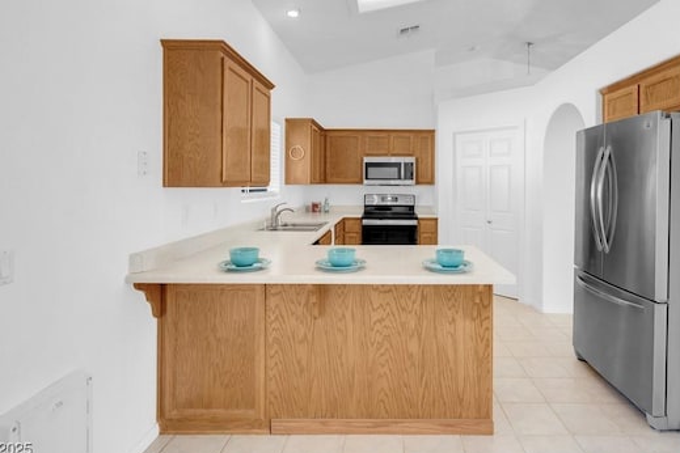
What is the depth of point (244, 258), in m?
2.25
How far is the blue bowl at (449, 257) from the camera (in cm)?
222.1
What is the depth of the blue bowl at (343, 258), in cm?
222.5
